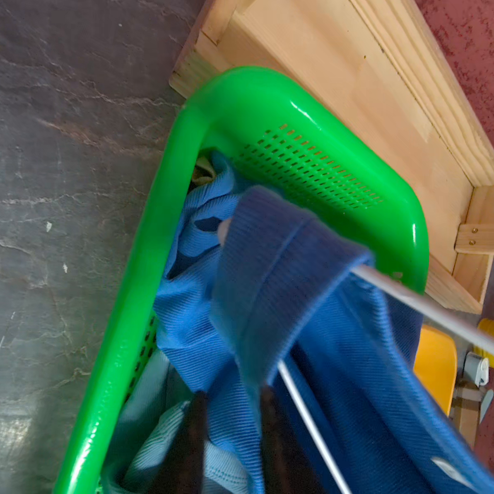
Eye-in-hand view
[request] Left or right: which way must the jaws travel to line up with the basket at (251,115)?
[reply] I'd say right.
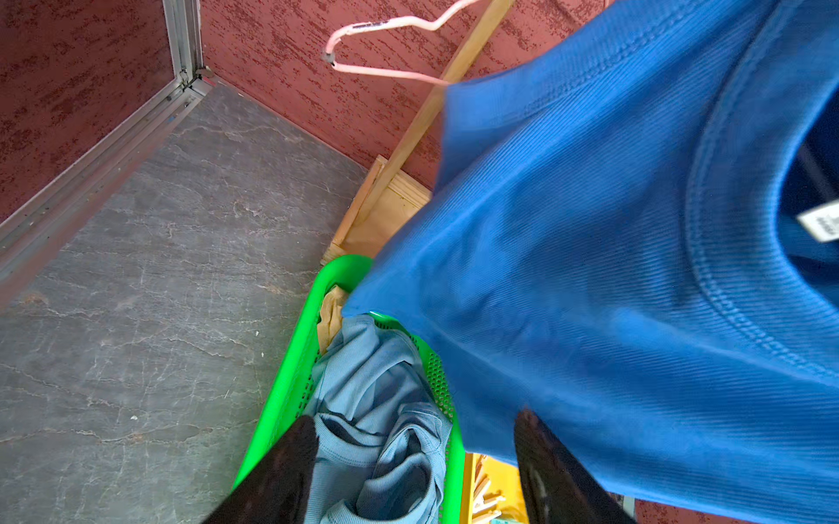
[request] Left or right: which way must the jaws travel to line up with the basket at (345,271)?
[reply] I'd say left.
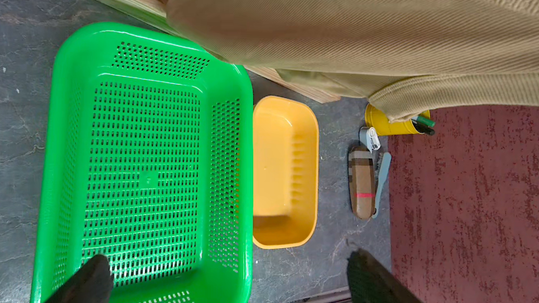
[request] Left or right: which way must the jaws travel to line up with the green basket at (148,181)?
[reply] I'd say left.
